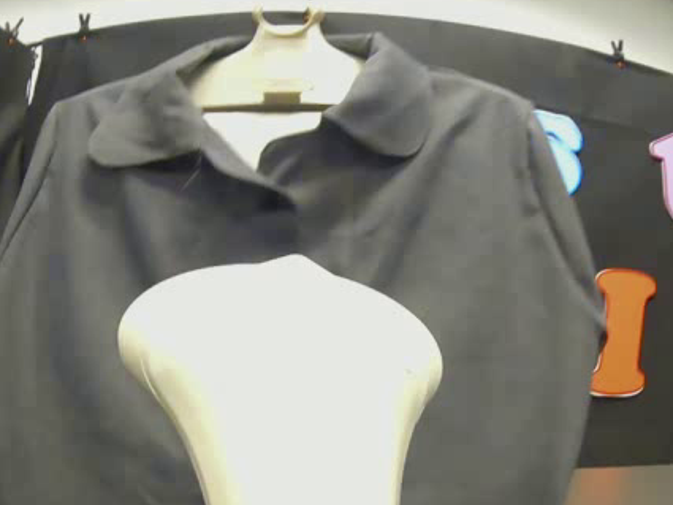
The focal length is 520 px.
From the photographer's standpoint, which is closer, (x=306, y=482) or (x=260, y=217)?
(x=306, y=482)

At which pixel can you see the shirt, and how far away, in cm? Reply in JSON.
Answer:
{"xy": [113, 432], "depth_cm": 30.4}

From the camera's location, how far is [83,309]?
0.330 meters

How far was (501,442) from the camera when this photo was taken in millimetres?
315

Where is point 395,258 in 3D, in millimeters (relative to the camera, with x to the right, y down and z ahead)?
(40, 4, 359)

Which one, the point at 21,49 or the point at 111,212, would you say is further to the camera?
the point at 21,49

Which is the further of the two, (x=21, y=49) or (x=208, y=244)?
(x=21, y=49)

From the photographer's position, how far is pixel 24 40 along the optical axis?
123.5cm

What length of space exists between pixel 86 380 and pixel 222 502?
0.857ft

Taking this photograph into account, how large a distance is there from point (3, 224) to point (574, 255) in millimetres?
1215

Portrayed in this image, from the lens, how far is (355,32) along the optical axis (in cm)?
123.3

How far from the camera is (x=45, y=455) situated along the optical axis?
0.289 m

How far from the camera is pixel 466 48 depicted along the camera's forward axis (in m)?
1.232

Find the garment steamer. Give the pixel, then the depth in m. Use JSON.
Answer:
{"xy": [284, 432], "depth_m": 0.105}

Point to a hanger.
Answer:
(279,68)

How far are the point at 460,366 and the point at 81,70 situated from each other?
52.94 inches

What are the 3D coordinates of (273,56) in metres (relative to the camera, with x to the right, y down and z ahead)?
(-0.052, -0.208, 0.437)

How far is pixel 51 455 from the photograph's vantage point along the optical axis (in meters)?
0.290

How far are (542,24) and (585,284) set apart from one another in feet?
4.303

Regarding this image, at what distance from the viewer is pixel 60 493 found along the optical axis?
0.281m
